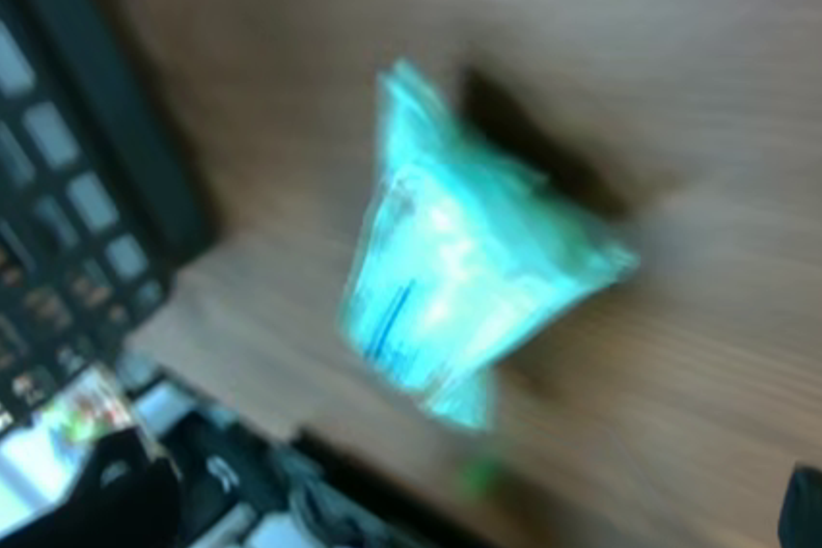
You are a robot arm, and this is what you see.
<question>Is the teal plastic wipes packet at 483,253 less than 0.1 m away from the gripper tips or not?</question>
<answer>Yes.</answer>
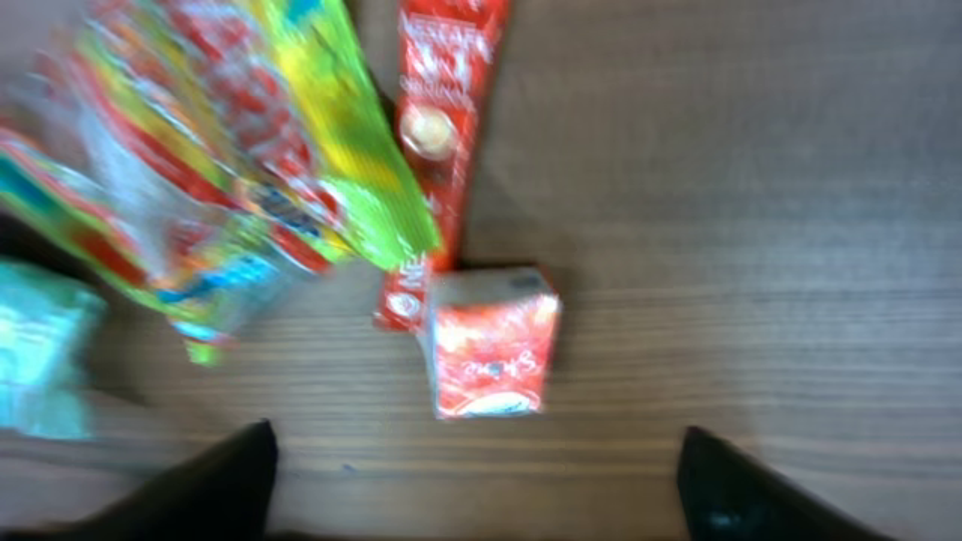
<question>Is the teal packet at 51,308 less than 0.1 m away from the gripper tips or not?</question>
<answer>No.</answer>
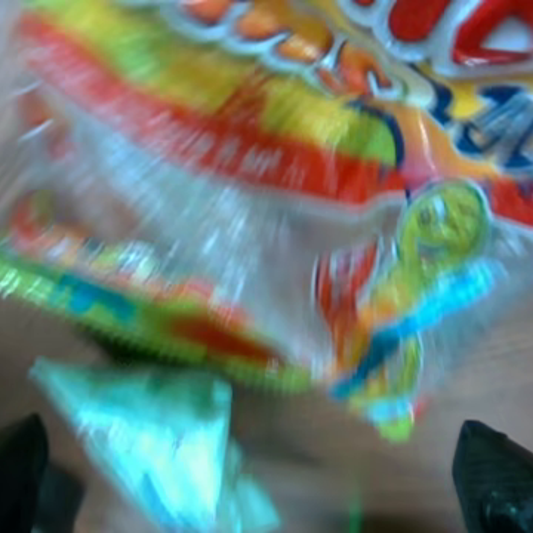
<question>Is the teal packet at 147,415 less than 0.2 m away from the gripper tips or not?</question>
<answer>Yes.</answer>
